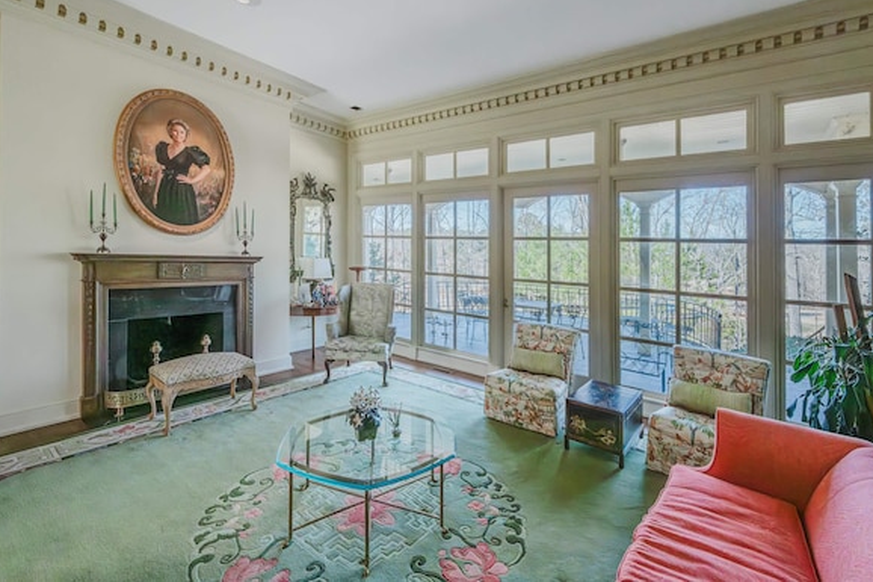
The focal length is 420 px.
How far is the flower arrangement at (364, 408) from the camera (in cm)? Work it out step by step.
Endpoints: (358, 388), (357, 429)
Real size ≈ 22.7 cm
Apparent size = √((358 - 357)² + (429 - 388)²) = 41 px
Depth = focal length × real size / apparent size = 420 × 22.7 / 41 = 232.5 cm
